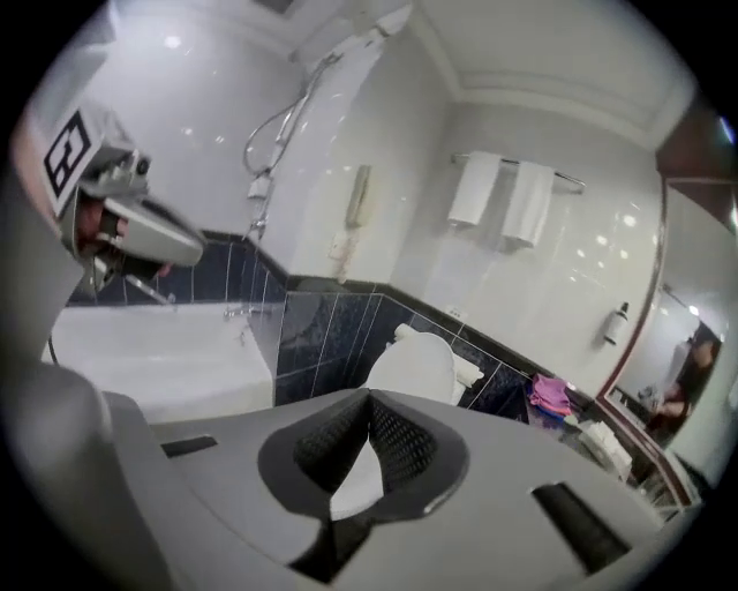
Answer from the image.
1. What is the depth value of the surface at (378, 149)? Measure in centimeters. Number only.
52.9
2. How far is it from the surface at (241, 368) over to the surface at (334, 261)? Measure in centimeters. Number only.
65.7
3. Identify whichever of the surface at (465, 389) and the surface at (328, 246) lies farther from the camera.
surface at (465, 389)
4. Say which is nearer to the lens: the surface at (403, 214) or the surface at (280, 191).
surface at (280, 191)
